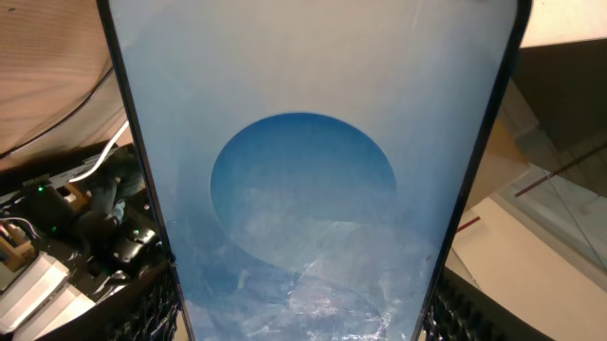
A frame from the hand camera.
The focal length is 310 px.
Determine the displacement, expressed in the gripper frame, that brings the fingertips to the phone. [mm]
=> 3 mm right; 56 mm up; 7 mm back
